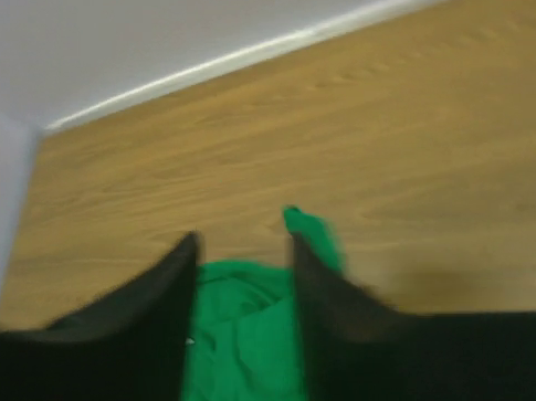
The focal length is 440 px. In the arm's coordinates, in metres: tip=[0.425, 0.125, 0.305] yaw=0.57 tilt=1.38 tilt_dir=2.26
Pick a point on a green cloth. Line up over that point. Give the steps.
Green cloth: at (243, 398)
Spot straight below the gripper: (434, 337)
Offset right in the image ≈ -0.181 m
Offset up in the image ≈ -0.045 m
Image right, in the arm's axes = (cos(yaw), sin(yaw)) = (cos(0.57), sin(0.57)) = (0.842, 0.540)
Image up, in the arm's axes = (-sin(yaw), cos(yaw)) = (-0.540, 0.842)
Move = offset right × image right + offset up × image up = -0.181 × (0.842, 0.540) + (-0.045) × (-0.540, 0.842) = (-0.128, -0.136) m
New position = tip + move = (0.425, 0.125) + (-0.128, -0.136) = (0.297, -0.011) m
Length of the move = √((-0.128)² + (-0.136)²) = 0.187 m
Lined up before the move (within 0.02 m)? 0.187 ≥ 0.02, so no
